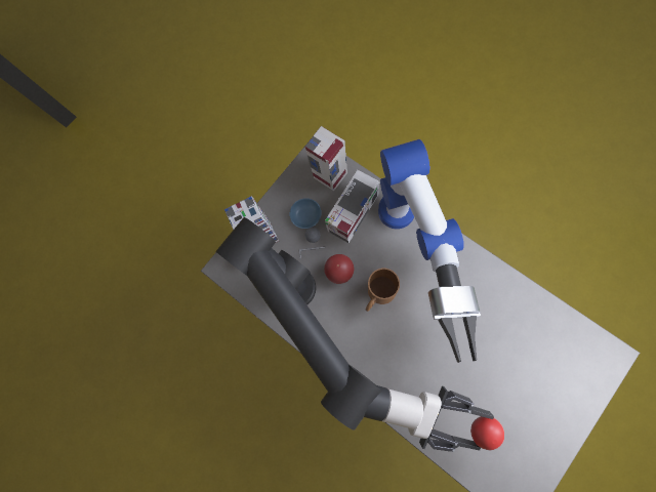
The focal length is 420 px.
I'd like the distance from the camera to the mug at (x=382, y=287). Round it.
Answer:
1.13 m.
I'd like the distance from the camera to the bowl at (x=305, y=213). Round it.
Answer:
1.20 m.
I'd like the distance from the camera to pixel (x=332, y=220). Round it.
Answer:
1.08 m.
